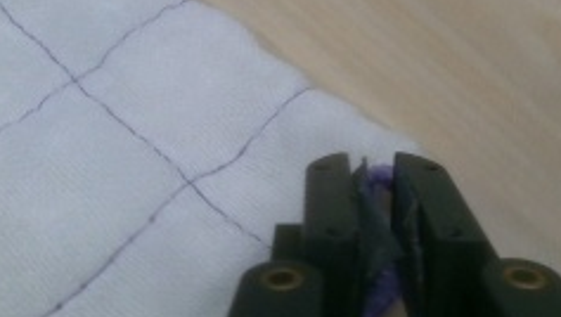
1. i need the depth for the cloth at (1, 114)
(Unit: cm) Just the number.
15.0
2. ok so the spot at pixel (394, 303) and the spot at pixel (472, 69), which one is further away from the camera in this shot
spot at pixel (472, 69)
3. farther from camera: the spot at pixel (76, 306) or the spot at pixel (110, 10)?
spot at pixel (110, 10)
4. Which is further into the scene, the spot at pixel (420, 24) or the spot at pixel (550, 235)?
spot at pixel (420, 24)
5. Estimate the camera's range to the spot at pixel (107, 275). (Unit: cm) Just the number.
12.7
6. Can you estimate how far the cloth at (1, 114) is from the spot at pixel (76, 306), in cm? Just the number.
6.1
7. What is the direct line distance between the spot at pixel (394, 303) and the spot at pixel (107, 275), in cm? Just the number.
6.9
